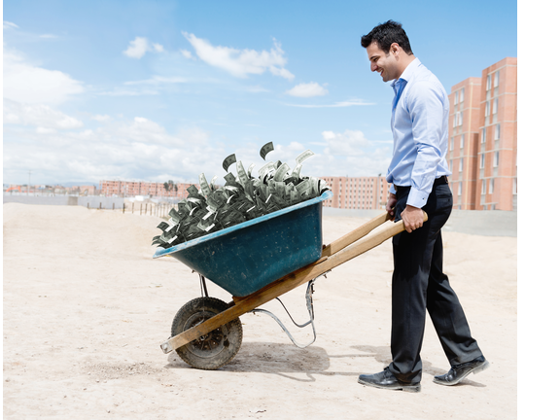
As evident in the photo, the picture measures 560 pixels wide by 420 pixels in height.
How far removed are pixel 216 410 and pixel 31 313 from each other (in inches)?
114

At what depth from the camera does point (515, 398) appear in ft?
9.51

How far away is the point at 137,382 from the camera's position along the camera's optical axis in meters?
2.73

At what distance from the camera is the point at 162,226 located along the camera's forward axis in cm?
287

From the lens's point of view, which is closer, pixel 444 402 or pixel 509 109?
pixel 444 402

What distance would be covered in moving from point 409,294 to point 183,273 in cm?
573

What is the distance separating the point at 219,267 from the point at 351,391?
100 centimetres

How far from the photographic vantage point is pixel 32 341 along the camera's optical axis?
3535 mm

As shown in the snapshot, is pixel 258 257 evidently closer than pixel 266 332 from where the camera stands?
Yes

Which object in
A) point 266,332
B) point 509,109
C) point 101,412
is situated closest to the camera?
point 101,412

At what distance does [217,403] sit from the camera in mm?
2452

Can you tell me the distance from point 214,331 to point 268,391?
2.09 ft

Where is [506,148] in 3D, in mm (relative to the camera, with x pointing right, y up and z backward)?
(17098, 4673, -38945)

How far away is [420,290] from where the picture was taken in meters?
2.92

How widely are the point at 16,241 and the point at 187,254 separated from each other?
35.5 ft

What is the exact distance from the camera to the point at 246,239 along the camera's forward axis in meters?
2.73

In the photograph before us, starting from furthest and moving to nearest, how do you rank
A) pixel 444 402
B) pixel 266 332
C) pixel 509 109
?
pixel 509 109 > pixel 266 332 > pixel 444 402

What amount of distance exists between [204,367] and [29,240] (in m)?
10.8

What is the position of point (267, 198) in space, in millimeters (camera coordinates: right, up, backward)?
(-66, 60, -2736)

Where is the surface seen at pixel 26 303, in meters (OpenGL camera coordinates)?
(-2.53, -0.94, -4.94)

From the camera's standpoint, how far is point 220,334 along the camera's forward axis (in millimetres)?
3151

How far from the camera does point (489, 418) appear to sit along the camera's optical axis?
2.51 meters

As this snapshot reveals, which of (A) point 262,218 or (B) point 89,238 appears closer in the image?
(A) point 262,218
